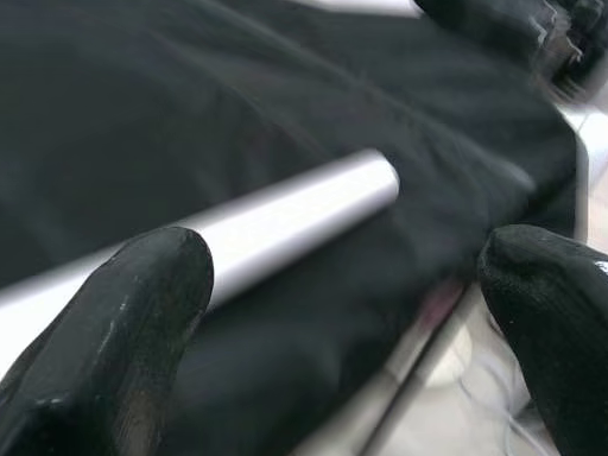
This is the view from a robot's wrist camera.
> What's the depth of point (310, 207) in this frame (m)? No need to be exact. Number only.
0.24
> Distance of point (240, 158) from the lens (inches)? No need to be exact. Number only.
11
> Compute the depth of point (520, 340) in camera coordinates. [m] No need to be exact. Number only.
0.08
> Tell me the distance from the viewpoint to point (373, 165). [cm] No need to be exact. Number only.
28
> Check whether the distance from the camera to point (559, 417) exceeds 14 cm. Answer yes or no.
no
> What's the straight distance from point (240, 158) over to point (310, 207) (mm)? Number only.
58
